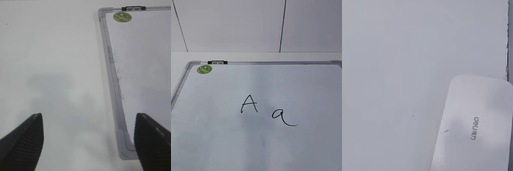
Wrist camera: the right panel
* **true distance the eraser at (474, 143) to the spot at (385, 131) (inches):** 3.7
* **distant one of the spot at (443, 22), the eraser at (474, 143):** spot at (443, 22)
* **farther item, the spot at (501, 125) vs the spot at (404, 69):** spot at (404, 69)
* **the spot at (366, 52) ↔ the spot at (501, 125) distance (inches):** 7.3
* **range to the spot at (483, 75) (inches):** 15.1
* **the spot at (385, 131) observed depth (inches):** 13.7
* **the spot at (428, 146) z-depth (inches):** 13.2
